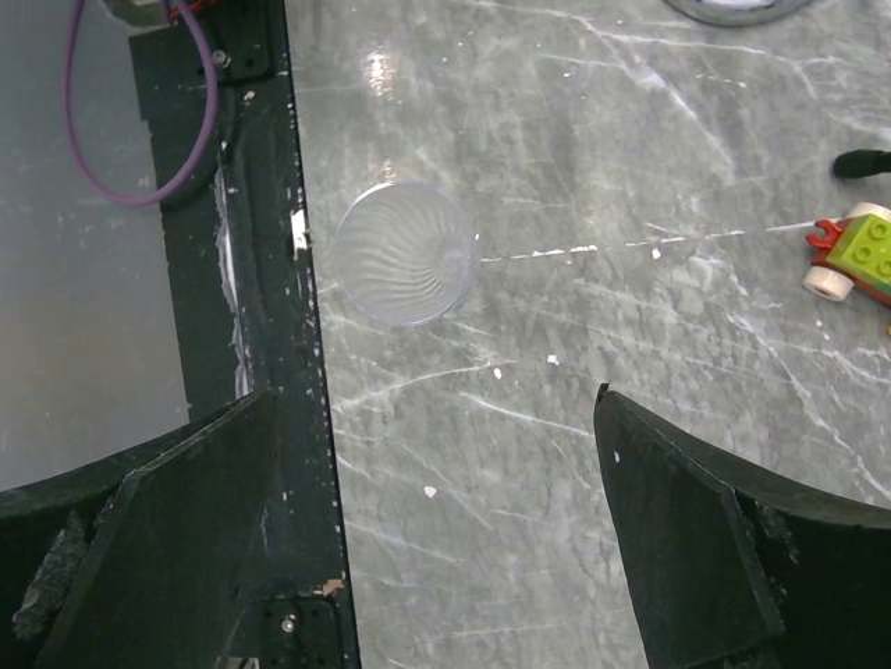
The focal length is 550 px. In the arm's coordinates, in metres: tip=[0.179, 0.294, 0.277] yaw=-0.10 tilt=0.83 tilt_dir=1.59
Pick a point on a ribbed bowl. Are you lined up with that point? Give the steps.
Ribbed bowl: at (407, 257)
Spot straight below the gripper: (497, 339)
Error right in the picture: about -0.021 m
Error up in the picture: about 0.043 m
Picture right, in the arm's axes = (cos(yaw), sin(yaw)) = (cos(-0.10), sin(-0.10)) = (0.995, -0.100)
Picture up, in the arm's axes = (-sin(yaw), cos(yaw)) = (0.100, 0.995)
Move = error right * picture right + error up * picture up = -0.021 * (0.995, -0.100) + 0.043 * (0.100, 0.995) = (-0.017, 0.045) m
New position = tip + move = (0.179, 0.294) + (-0.017, 0.045) = (0.162, 0.339) m
Distance to move = sqrt((-0.017)^2 + 0.045^2) = 0.048 m
Lined up (within 0.02 m)? 0.048 >= 0.02, so no
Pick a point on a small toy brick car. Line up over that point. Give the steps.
Small toy brick car: at (852, 250)
Spot straight below the gripper: (497, 339)
Error right in the picture: about 0.218 m
Error up in the picture: about 0.059 m
Picture right, in the arm's axes = (cos(yaw), sin(yaw)) = (cos(-0.10), sin(-0.10)) = (0.995, -0.100)
Picture up, in the arm's axes = (-sin(yaw), cos(yaw)) = (0.100, 0.995)
Move = error right * picture right + error up * picture up = 0.218 * (0.995, -0.100) + 0.059 * (0.100, 0.995) = (0.223, 0.037) m
New position = tip + move = (0.179, 0.294) + (0.223, 0.037) = (0.402, 0.331) m
Distance to move = sqrt(0.223^2 + 0.037^2) = 0.226 m
Lined up before moving (within 0.02 m)? 0.226 >= 0.02, so no
